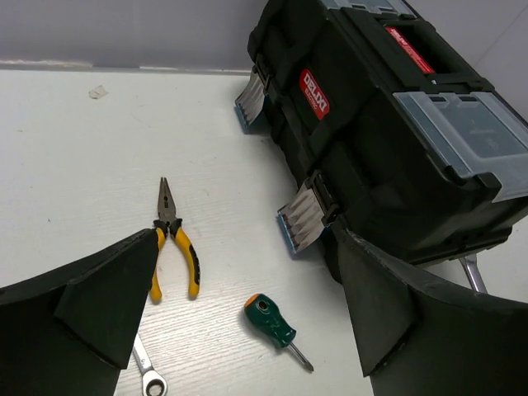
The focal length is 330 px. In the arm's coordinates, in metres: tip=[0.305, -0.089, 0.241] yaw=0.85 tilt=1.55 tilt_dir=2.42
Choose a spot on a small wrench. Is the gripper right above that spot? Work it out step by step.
Small wrench: at (147, 371)
Spot straight below the gripper: (195, 352)
Offset right in the picture ≈ -0.044 m
Offset up in the picture ≈ -0.021 m
Picture right, in the arm's axes = (cos(yaw), sin(yaw)) = (cos(0.85), sin(0.85)) = (0.660, 0.751)
Picture up, in the arm's axes = (-sin(yaw), cos(yaw)) = (-0.751, 0.660)
Move = offset right × picture right + offset up × picture up = -0.044 × (0.660, 0.751) + (-0.021) × (-0.751, 0.660) = (-0.013, -0.047) m
New position = tip + move = (0.305, -0.089) + (-0.013, -0.047) = (0.292, -0.136) m
Length of the move = √((-0.013)² + (-0.047)²) = 0.049 m
Lined up (within 0.02 m)? 0.049 ≥ 0.02, so no
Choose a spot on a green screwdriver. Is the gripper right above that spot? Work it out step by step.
Green screwdriver: at (276, 320)
Spot straight below the gripper: (195, 352)
Offset right in the picture ≈ 0.076 m
Offset up in the picture ≈ 0.030 m
Picture right, in the arm's axes = (cos(yaw), sin(yaw)) = (cos(0.85), sin(0.85)) = (0.660, 0.751)
Picture up, in the arm's axes = (-sin(yaw), cos(yaw)) = (-0.751, 0.660)
Move = offset right × picture right + offset up × picture up = 0.076 × (0.660, 0.751) + 0.030 × (-0.751, 0.660) = (0.028, 0.077) m
New position = tip + move = (0.305, -0.089) + (0.028, 0.077) = (0.333, -0.012) m
Length of the move = √(0.028² + 0.077²) = 0.082 m
Lined up (within 0.02 m)? 0.082 ≥ 0.02, so no
